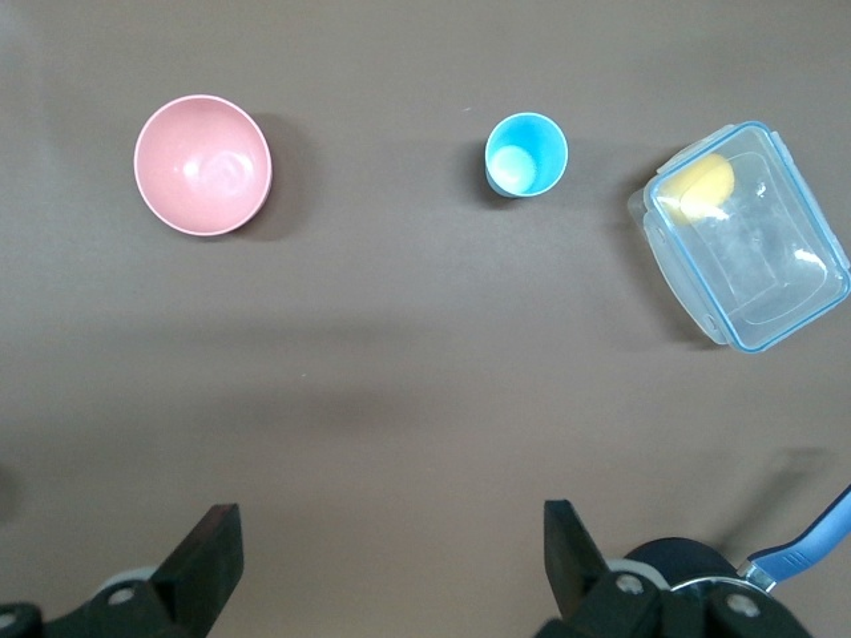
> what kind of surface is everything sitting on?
It's a plain, smooth grey-brown surface.
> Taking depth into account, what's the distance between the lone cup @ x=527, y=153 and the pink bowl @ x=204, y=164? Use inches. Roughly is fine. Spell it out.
fourteen inches
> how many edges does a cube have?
12 edges
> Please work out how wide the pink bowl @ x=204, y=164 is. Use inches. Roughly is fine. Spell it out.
five inches
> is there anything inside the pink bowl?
No, the pink bowl is empty.
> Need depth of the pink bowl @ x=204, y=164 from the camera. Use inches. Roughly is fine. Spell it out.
twenty-two inches
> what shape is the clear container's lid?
rectangular with rounded corners
